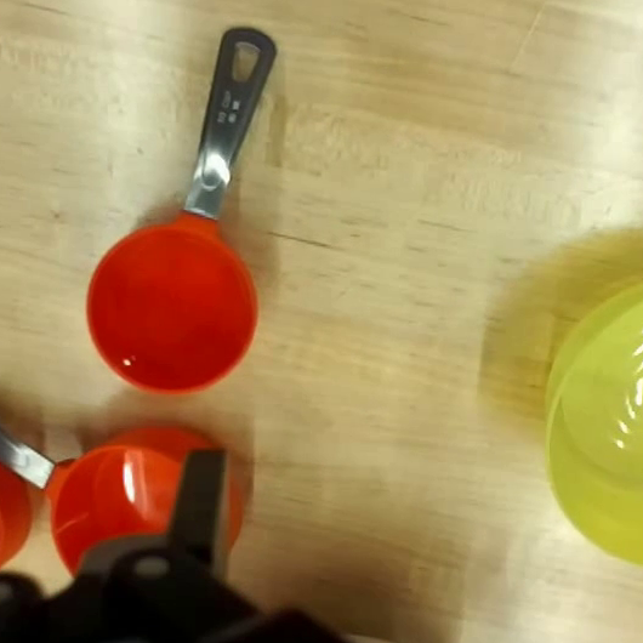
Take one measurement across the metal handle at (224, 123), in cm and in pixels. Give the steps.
Physical size ≈ 7.0 cm
Endpoints: (198, 213), (253, 30)
Size in pixels = sqrt((253 - 198)^2 + (213 - 30)^2) = 191 px
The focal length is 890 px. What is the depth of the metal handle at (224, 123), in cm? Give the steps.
Distance = focal length * physical size / size in pixels = 890 * 7.0 / 191 = 32.6 cm
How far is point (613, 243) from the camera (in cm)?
35.6
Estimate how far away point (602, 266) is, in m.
0.360
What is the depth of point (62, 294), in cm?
36.6
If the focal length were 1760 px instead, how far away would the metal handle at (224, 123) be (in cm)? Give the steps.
Distance = focal length * physical size / size in pixels = 1760 * 7.0 / 191 = 64.5 cm
